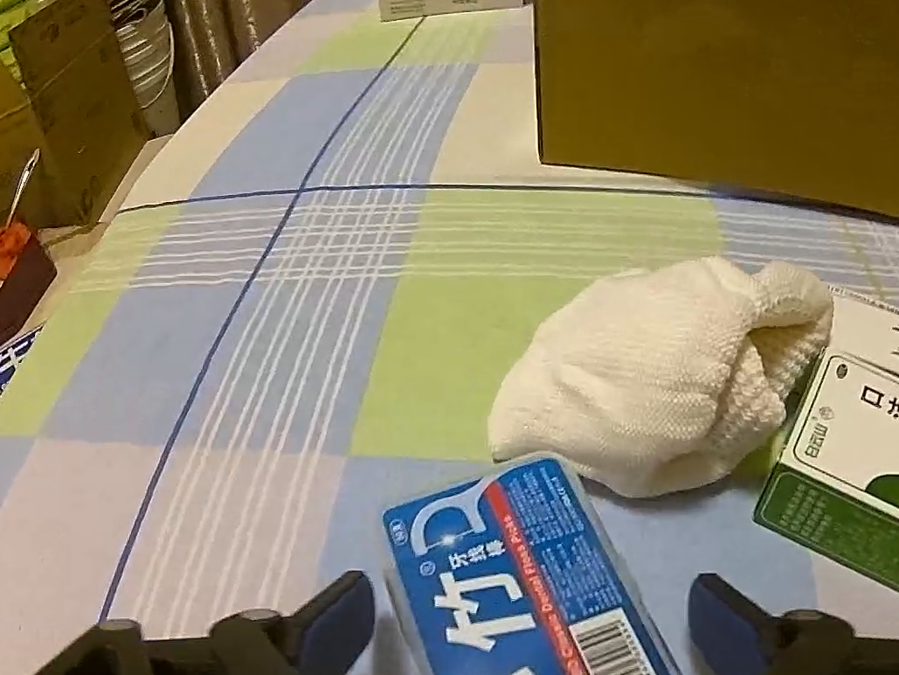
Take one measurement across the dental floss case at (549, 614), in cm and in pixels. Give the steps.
Real span ≈ 5.2 cm
Edges: (414, 657), (632, 588)
Apparent span = sqrt((632 - 414)^2 + (657 - 588)^2) = 229 px
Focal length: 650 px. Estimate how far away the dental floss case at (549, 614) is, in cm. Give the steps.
Distance = focal length * real span / apparent span = 650 * 5.2 / 229 = 14.8 cm
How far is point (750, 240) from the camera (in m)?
0.287
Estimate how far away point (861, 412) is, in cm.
17.8
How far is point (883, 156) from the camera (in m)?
0.268
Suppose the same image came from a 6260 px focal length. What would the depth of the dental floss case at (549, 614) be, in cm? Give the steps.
Distance = focal length * real span / apparent span = 6260 * 5.2 / 229 = 142.1 cm
